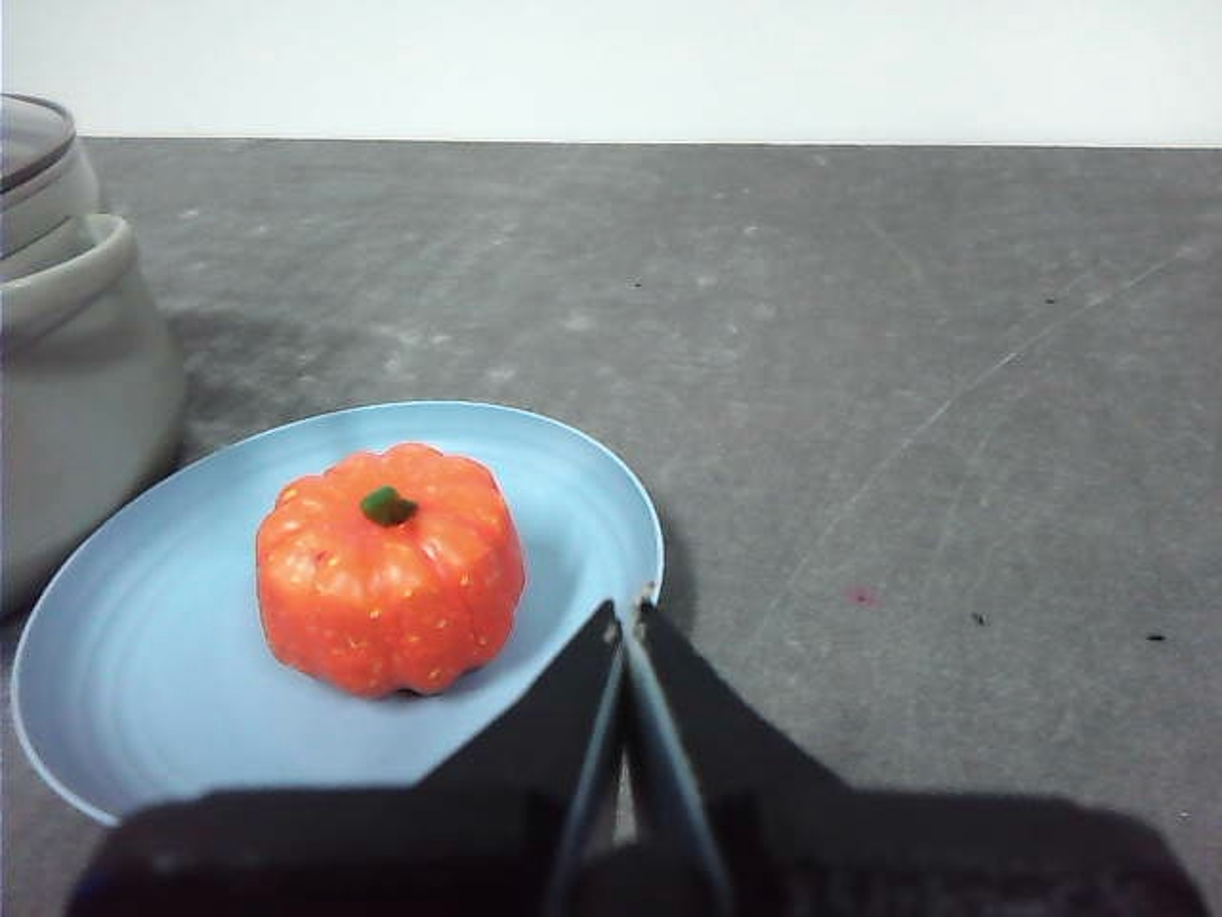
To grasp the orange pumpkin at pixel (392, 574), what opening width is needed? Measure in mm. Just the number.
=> 75
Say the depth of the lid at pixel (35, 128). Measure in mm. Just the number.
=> 317
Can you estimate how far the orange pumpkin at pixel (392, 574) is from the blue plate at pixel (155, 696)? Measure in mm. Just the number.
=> 98
